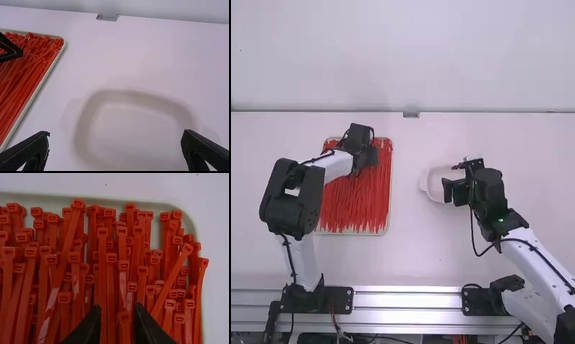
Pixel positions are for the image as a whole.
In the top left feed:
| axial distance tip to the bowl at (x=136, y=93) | 15.1cm |
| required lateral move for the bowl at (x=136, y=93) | right |
